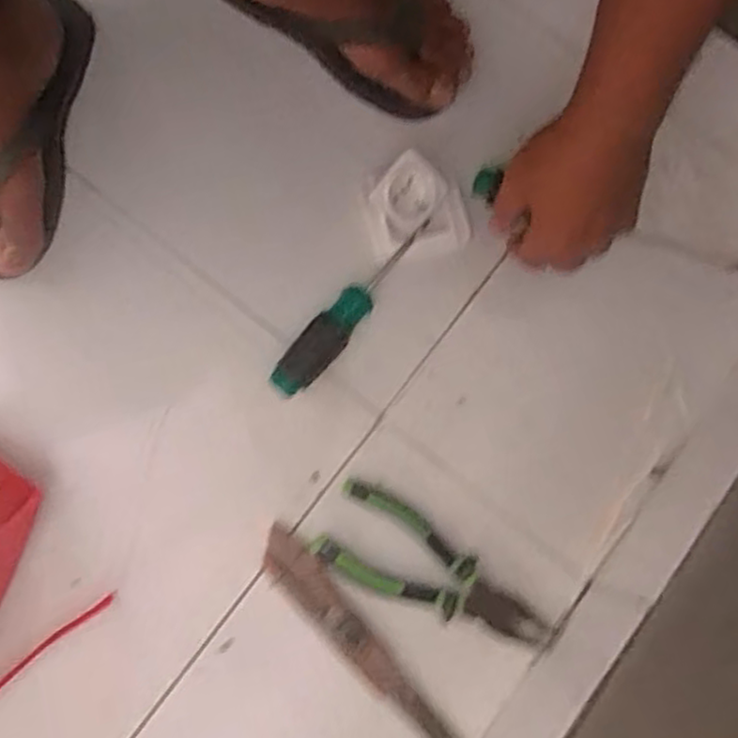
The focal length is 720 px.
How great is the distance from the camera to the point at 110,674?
506 mm

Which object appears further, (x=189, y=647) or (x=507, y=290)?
(x=507, y=290)

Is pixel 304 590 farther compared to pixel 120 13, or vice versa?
pixel 120 13

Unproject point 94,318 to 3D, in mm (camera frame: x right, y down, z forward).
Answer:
(-215, -40, 552)

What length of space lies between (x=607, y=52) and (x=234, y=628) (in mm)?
442

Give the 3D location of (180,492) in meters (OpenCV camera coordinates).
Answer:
(-0.140, 0.091, 0.536)

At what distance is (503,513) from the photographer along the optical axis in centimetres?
53.9

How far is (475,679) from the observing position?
1.715ft

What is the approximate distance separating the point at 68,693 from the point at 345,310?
32.6 centimetres

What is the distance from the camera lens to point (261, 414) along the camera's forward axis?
0.546 m

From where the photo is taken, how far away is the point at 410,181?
1.846ft

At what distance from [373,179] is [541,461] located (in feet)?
0.845

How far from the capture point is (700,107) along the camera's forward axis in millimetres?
561

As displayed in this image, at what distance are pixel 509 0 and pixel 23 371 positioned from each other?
20.29 inches

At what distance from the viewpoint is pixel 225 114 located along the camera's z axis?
590 mm

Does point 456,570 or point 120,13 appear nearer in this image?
point 456,570

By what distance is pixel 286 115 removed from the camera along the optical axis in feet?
1.937

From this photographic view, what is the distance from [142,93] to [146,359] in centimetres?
22.9

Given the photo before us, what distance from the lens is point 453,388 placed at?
0.558m

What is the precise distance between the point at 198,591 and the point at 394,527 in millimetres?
147

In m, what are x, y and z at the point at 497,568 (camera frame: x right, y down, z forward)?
(0.091, 0.141, 0.526)
